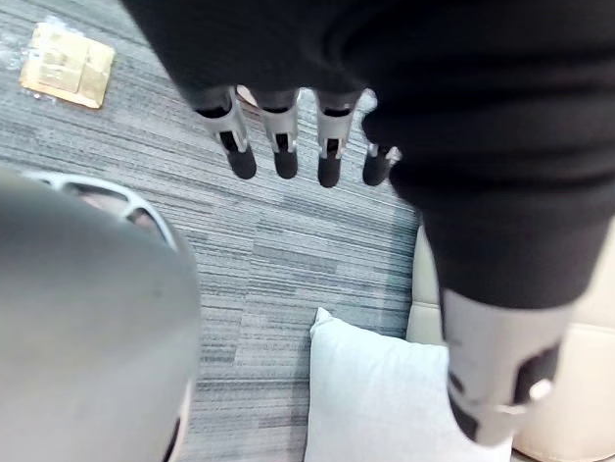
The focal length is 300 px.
Q1. Any flat brown packet in view?
A1. Yes.

Q2. What distance separates pixel (374,205) from pixel (566,450) in centimetres? No need to be exact.
A2. 53 cm.

